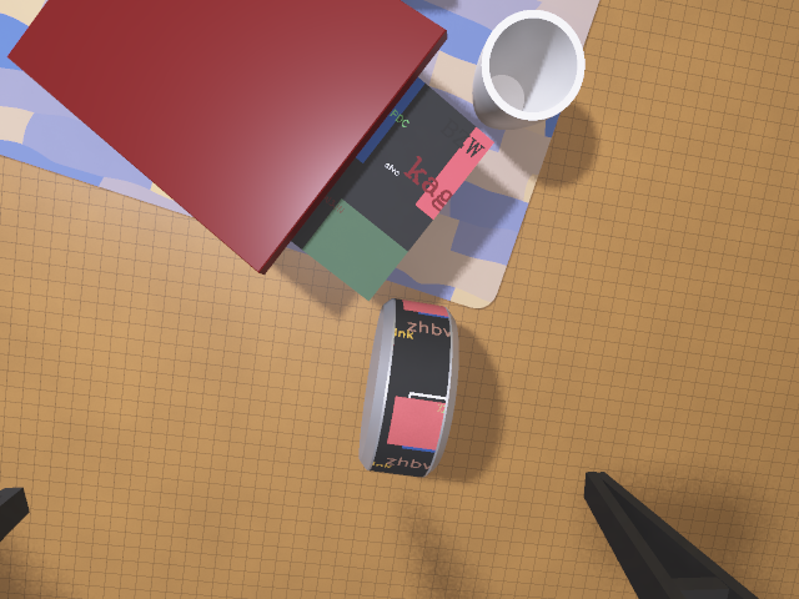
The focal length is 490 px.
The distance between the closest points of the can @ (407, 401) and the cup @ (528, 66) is 3.7 in.
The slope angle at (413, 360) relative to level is 32°.
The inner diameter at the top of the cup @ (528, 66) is 1.6 in.
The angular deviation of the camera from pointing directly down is 8°.
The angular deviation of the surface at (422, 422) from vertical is 85°.
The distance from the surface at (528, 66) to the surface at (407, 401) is 7.2 in.
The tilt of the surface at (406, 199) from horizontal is 0°.
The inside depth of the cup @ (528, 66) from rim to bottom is 2.0 in.
